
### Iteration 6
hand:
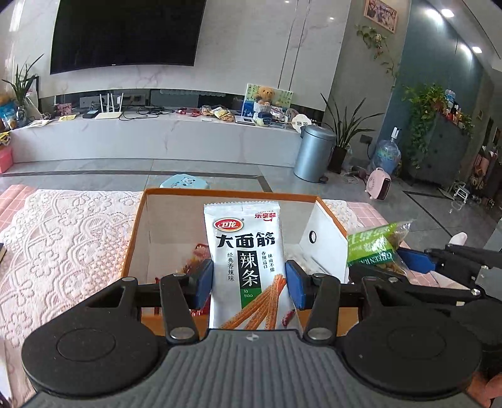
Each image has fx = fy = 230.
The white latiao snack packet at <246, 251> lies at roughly 0.15 metres from the camera.

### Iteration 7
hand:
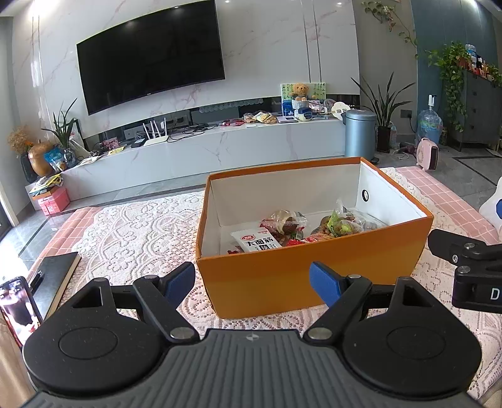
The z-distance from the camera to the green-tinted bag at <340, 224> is 0.33 metres.
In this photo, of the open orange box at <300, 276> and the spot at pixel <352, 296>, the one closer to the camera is the spot at pixel <352, 296>.
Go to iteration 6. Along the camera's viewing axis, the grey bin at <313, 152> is 1.60 metres out.
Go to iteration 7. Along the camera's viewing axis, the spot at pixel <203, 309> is 0.30 metres out.
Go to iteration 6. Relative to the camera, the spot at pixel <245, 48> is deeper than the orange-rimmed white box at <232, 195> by 1.09 metres.
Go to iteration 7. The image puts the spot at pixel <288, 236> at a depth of 0.38 metres.
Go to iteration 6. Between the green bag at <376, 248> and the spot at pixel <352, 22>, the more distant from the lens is the spot at pixel <352, 22>.
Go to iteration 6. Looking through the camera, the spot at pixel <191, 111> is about 1.66 metres away.
